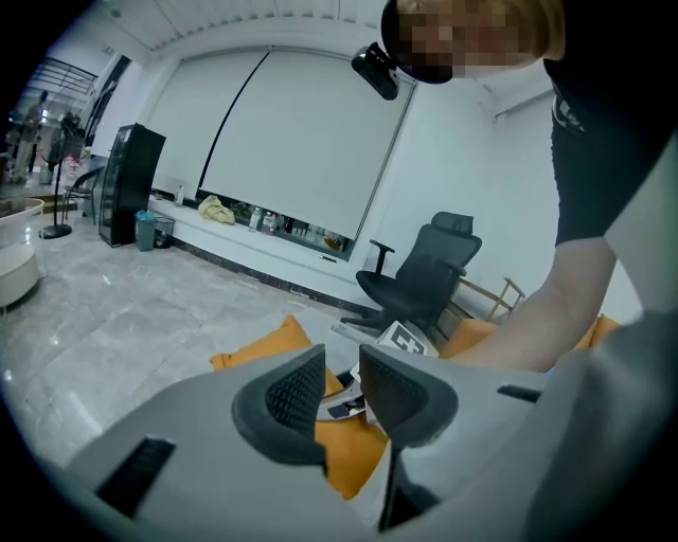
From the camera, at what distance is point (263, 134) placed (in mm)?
1131

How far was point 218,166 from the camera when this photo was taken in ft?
3.864

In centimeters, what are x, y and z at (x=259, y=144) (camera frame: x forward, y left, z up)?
(115.4, 74.6, 113.7)

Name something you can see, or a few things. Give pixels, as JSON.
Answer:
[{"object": "orange pillow", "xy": [254, 344]}]

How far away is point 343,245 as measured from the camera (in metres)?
1.582

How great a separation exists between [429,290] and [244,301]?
1265 mm

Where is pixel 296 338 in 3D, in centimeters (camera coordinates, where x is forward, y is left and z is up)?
(26.4, 7.9, -12.4)

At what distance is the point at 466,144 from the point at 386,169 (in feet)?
2.948

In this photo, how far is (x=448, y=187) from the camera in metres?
1.159

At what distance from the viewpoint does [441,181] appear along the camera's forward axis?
114.8 centimetres

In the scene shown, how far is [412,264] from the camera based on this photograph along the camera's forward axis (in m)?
1.192

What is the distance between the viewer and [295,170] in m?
1.244

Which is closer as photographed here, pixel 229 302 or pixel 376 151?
pixel 229 302

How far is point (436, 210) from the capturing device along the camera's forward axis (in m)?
1.207

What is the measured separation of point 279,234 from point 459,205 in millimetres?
1711

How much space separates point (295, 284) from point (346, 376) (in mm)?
1126

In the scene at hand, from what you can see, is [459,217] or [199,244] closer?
[459,217]
